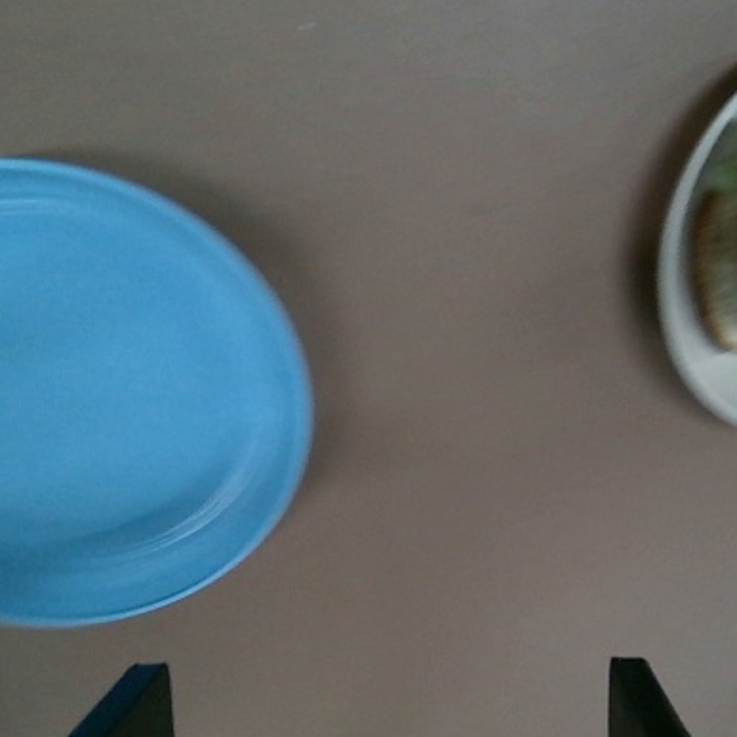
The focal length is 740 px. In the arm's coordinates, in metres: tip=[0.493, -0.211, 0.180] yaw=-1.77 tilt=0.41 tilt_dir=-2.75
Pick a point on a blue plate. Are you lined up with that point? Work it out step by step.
Blue plate: pixel (69, 406)
Where the gripper would land: (320, 367)
Gap right in the image ≈ -0.105 m
Gap up in the image ≈ -0.004 m
Image right, in the arm's axes = (cos(yaw), sin(yaw)) = (cos(-1.77), sin(-1.77)) = (-0.198, -0.980)
Image up, in the arm's axes = (-sin(yaw), cos(yaw)) = (0.980, -0.198)
Move = gap right · image right + gap up · image up = -0.105 · (-0.198, -0.980) + (-0.004) · (0.980, -0.198) = (0.017, 0.104) m
New position = tip + move = (0.493, -0.211) + (0.017, 0.104) = (0.510, -0.107) m
Distance to move = √(0.017² + 0.104²) = 0.105 m
Lined up (within 0.02 m)? 0.105 ≥ 0.02, so no
